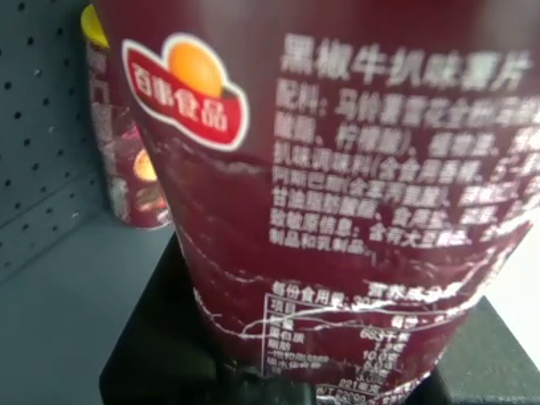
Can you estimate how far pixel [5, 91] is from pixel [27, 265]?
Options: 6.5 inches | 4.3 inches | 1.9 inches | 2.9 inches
6.5 inches
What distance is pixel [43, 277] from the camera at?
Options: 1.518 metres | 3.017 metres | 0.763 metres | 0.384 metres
0.384 metres
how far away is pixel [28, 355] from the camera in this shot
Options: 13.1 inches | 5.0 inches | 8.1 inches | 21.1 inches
13.1 inches
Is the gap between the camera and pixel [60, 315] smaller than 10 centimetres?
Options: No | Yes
No
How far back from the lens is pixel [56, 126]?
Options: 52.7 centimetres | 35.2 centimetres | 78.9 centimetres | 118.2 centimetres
35.2 centimetres
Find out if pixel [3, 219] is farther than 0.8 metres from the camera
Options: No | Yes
No
